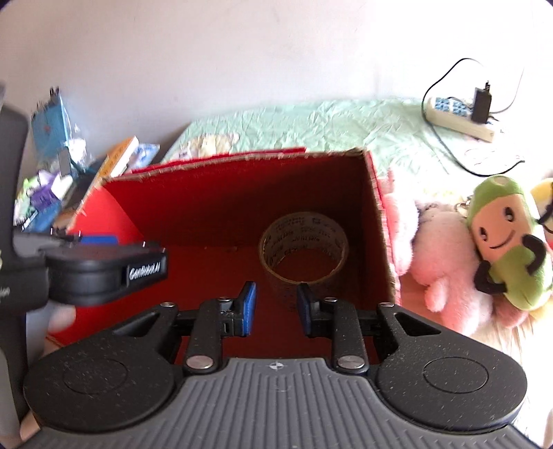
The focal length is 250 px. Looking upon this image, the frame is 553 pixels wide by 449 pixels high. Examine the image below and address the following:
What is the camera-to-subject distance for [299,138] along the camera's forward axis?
54.0cm

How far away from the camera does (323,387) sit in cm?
4.8

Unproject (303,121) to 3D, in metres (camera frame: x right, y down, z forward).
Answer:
(0.062, -0.248, 0.589)

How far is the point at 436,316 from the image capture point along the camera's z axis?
0.814 feet

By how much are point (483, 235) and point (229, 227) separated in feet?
0.912

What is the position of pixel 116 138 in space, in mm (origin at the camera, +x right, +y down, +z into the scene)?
(-524, -277, 687)

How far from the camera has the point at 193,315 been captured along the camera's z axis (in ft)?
0.277

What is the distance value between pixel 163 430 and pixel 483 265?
305mm

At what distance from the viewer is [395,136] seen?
0.495 metres

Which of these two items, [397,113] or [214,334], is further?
[397,113]

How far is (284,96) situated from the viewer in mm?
583

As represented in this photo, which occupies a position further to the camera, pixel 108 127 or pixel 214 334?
pixel 108 127

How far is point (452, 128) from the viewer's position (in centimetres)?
44.8

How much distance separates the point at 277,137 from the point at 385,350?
541 mm

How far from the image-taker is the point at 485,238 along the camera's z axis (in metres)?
0.216

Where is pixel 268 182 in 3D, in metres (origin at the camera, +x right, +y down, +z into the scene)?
(-0.008, -0.032, 0.202)

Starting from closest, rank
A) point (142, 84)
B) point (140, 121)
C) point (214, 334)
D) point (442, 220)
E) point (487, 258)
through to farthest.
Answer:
point (214, 334)
point (487, 258)
point (442, 220)
point (142, 84)
point (140, 121)

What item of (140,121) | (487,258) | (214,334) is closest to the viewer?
(214,334)

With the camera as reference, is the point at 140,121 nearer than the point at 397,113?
No

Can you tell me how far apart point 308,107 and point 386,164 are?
270 millimetres

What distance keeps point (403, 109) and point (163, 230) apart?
61.6 centimetres

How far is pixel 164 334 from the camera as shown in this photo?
0.222 feet

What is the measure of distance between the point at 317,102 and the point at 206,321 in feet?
2.037
